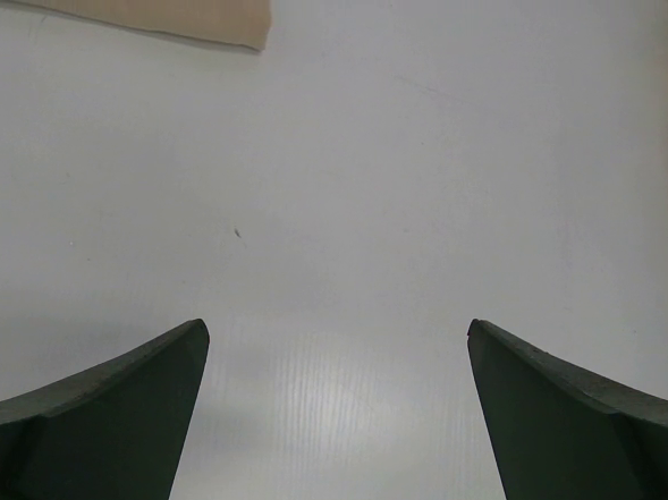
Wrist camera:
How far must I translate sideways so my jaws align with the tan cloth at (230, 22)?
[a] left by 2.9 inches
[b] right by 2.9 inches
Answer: a
